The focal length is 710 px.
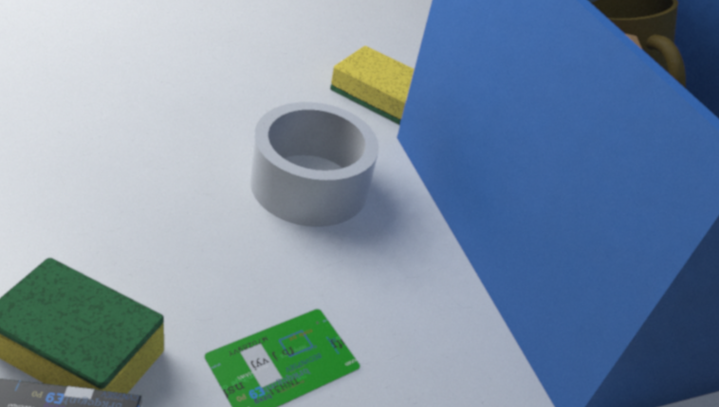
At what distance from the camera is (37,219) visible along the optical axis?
505 mm

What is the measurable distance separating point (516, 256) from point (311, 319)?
0.477 ft

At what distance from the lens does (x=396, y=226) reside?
0.564 meters

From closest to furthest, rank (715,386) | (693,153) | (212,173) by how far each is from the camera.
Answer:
(693,153)
(715,386)
(212,173)

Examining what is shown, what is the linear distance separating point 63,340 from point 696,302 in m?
0.347

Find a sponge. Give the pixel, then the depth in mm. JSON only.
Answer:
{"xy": [374, 82], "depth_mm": 660}

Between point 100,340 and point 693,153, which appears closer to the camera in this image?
point 693,153

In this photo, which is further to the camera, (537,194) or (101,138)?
(101,138)

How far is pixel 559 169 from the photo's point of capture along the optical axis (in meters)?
0.433

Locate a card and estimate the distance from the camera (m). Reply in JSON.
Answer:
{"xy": [280, 363], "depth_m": 0.451}

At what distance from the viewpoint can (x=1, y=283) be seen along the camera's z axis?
1.511 ft

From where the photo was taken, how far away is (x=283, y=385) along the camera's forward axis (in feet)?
1.444

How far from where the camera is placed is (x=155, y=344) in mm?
425

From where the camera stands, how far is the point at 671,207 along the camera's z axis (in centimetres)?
35.3

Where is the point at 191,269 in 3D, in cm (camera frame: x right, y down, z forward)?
(-11.7, 4.6, 49.6)

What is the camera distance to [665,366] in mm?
433

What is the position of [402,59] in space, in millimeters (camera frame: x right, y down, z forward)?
(46, -153, 755)

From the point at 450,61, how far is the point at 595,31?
165 millimetres

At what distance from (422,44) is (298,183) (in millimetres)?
163
